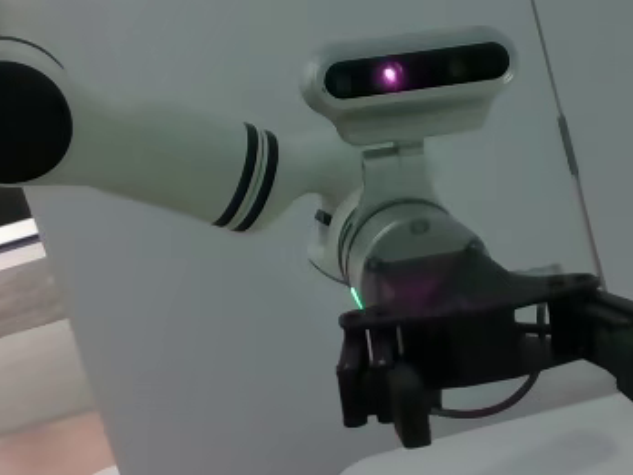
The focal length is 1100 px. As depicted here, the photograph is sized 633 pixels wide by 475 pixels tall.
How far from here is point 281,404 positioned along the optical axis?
857 millimetres

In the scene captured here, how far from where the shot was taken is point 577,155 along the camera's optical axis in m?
0.808

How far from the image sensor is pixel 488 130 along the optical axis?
2.639 feet

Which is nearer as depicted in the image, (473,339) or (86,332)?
(473,339)

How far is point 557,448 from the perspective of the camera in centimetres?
75.2

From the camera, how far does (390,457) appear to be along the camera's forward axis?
32.25 inches

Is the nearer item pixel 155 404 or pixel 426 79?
pixel 426 79

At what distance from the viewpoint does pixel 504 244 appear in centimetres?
82.4

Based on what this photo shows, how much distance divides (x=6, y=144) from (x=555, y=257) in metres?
0.472

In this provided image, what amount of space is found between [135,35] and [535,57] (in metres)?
0.289

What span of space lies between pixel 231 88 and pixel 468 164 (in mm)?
183

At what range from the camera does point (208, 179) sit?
1.758ft

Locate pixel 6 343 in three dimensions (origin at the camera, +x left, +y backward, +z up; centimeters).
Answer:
(82.0, -301.4, -27.7)

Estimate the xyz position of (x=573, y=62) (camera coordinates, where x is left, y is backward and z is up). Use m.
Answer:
(-0.187, -0.786, 0.127)

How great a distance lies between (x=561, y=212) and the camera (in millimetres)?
818

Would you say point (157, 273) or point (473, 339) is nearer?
point (473, 339)

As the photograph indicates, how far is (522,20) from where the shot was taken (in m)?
0.781

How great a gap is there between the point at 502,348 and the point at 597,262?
1.326 ft

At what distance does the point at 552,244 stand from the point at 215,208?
359mm

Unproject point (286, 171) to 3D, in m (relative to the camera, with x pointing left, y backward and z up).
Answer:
(0.015, -0.561, 0.033)

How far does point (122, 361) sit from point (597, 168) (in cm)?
38.6
